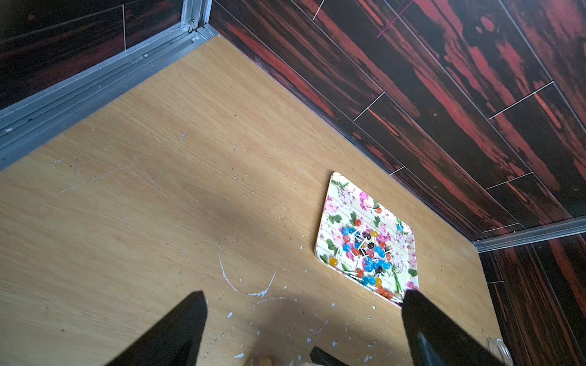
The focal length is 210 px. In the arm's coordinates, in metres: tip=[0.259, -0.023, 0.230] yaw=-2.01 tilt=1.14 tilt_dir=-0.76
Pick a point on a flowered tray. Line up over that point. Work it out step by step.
Flowered tray: at (365, 245)
Spot straight below the gripper: (198, 316)
Error right in the picture ≈ 0.308 m
Error up in the picture ≈ 0.127 m
Picture right, in the arm's axes = (cos(yaw), sin(yaw)) = (cos(-2.01), sin(-2.01)) = (-0.425, -0.905)
Picture up, in the arm's axes = (-sin(yaw), cos(yaw)) = (0.905, -0.425)
Move = error right × picture right + error up × picture up = 0.308 × (-0.425, -0.905) + 0.127 × (0.905, -0.425) = (-0.016, -0.333) m
Target = tip + move = (0.259, -0.023) + (-0.016, -0.333) = (0.243, -0.356) m
Distance to move = √((-0.016)² + (-0.333)²) = 0.333 m
Lined up already (within 0.02 m)? 0.333 ≥ 0.02, so no
